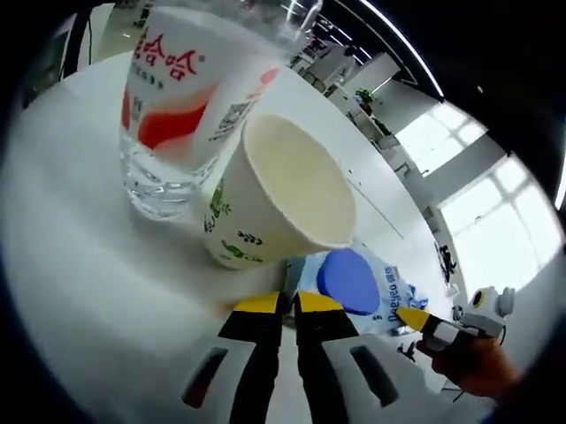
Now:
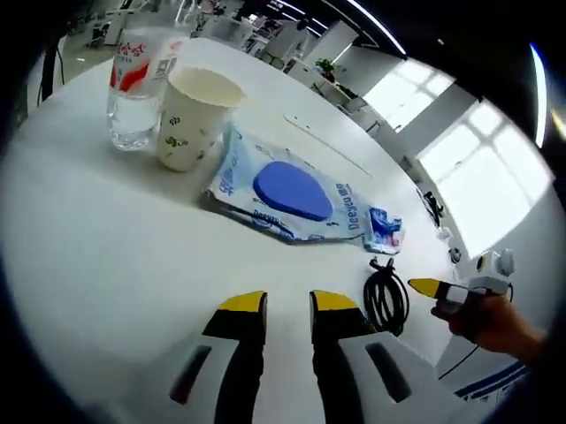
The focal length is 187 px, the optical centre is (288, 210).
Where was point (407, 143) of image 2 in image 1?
[432, 191]
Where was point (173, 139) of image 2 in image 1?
[238, 248]
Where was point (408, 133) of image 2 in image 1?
[434, 180]
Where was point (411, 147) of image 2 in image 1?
[436, 195]
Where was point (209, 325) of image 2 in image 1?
on the gripper
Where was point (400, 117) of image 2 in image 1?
[428, 162]
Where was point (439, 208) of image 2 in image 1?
[453, 264]
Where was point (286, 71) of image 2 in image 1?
[326, 95]
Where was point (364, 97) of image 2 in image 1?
[397, 135]
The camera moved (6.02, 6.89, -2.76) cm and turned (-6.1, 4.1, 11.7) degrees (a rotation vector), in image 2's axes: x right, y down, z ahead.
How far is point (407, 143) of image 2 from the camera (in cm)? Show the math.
Match in image 1: (432, 191)
Lens distortion: too large to triangulate
Depth ≈ 247.3 cm
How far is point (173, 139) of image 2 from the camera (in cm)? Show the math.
Match in image 1: (238, 248)
Lens distortion: too large to triangulate
Depth ≈ 11.6 cm
